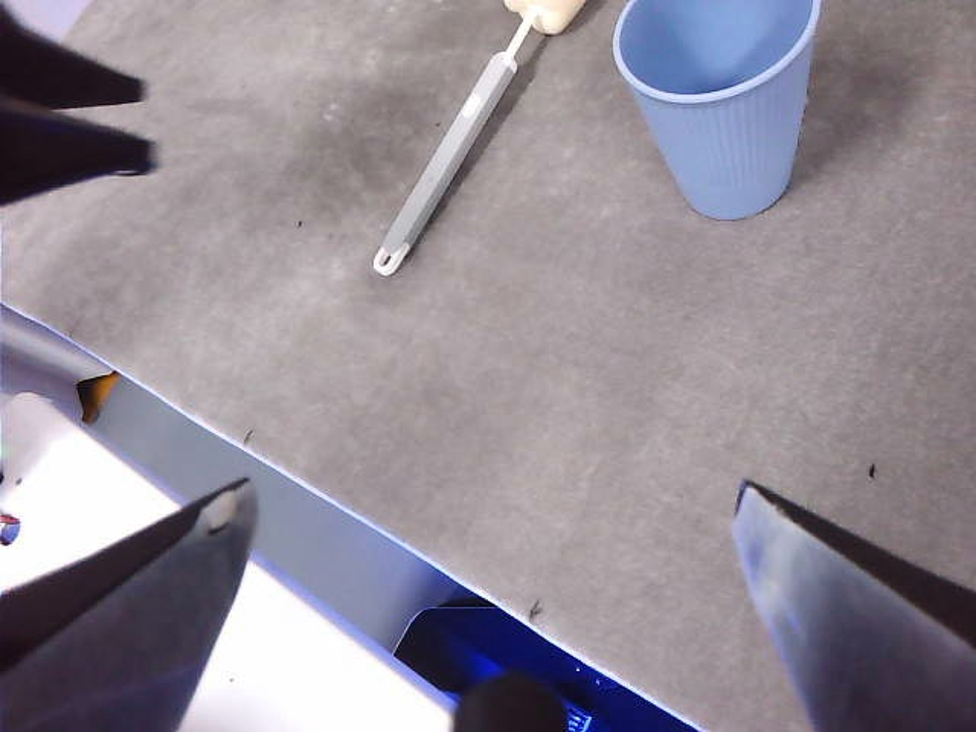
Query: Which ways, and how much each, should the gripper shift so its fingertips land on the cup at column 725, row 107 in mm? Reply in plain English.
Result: The end effector reaches the cup at column 725, row 107 with its fingertips after moving 89 mm right, 68 mm up and 176 mm forward.
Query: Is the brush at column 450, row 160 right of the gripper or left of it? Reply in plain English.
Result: From the hand's current position, the brush at column 450, row 160 is to the left.
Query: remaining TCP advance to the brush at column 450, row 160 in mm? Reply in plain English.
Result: The remaining forward travel before the fingers are even with the brush at column 450, row 160 is 350 mm.
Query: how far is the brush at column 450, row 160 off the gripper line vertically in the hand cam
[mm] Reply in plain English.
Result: In the wrist view, the vertical jog that puts the tool tip in line with the brush at column 450, row 160 is 34 mm up.
